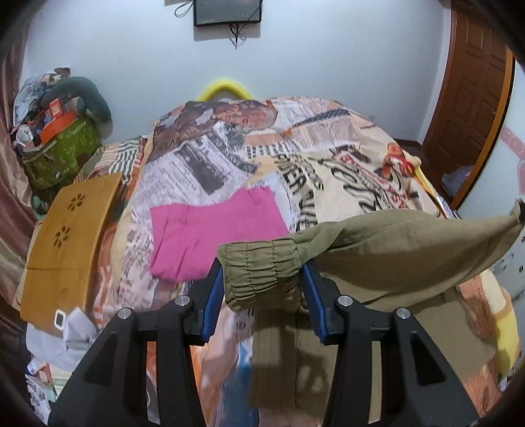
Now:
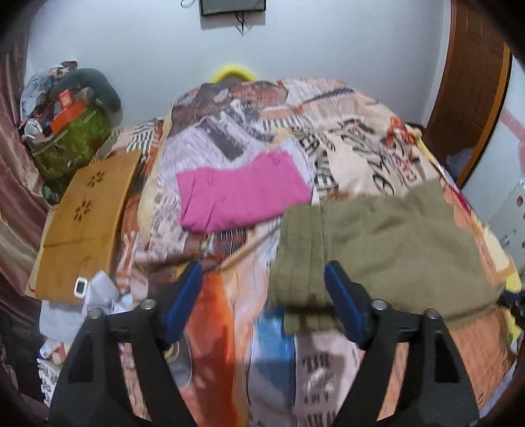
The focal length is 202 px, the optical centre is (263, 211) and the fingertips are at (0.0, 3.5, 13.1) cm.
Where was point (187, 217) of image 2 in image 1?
[156, 264]
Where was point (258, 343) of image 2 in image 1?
[223, 407]
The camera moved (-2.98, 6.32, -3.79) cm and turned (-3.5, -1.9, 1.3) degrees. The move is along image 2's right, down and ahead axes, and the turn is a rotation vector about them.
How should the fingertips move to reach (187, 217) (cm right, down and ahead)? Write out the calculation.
Same point in image 1: (156, 264)
Lens distortion: too large to triangulate
Depth ≈ 34.8 cm
Right of the camera ≈ -13.8 cm
Down from the camera ≈ 1.0 cm
Offset = (right, down, depth) - fingertips = (-13.8, 1.0, 34.8) - (0.0, 3.5, 13.1) = (-13.8, -2.5, 21.7) cm
Between the fingers? no
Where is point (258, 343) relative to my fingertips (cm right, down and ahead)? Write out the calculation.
Same point in image 1: (223, 407)
Lens distortion: too large to triangulate
Depth ≈ 19.6 cm
Right of the camera ≈ -0.6 cm
Down from the camera ≈ 15.0 cm
Offset = (right, down, depth) - fingertips = (-0.6, 15.0, 19.6) - (0.0, 3.5, 13.1) = (-0.6, 11.5, 6.5) cm
Between the fingers? no
